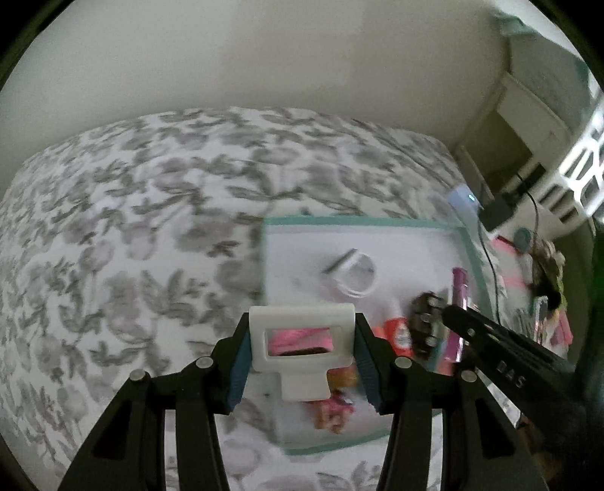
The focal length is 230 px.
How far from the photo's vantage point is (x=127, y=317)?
196 millimetres

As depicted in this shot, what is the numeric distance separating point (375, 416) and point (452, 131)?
0.650 meters

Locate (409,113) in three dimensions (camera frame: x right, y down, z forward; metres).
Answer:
(0.255, -0.344, 0.422)

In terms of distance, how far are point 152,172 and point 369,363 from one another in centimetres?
35.8

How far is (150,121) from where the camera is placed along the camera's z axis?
0.331 metres

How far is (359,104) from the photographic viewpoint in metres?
0.412

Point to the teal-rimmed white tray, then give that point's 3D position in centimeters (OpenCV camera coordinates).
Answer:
[362,223], at (7.2, -4.3, 26.3)

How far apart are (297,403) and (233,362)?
0.148 meters

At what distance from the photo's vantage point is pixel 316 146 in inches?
13.49

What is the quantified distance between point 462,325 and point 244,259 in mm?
216

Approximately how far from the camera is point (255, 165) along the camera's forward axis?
0.295m

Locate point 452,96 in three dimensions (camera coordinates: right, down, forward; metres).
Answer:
(0.364, -0.392, 0.362)

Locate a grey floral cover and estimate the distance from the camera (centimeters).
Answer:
(132, 227), 23.9 centimeters

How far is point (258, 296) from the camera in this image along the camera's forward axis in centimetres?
23.2

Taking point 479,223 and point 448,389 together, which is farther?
point 479,223

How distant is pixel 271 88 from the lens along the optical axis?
0.372 m

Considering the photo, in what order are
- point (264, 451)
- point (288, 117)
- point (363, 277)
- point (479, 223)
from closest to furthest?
point (264, 451)
point (363, 277)
point (479, 223)
point (288, 117)

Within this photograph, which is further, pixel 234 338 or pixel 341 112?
pixel 341 112

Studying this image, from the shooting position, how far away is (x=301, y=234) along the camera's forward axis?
0.871ft

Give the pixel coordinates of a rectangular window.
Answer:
[302, 342]
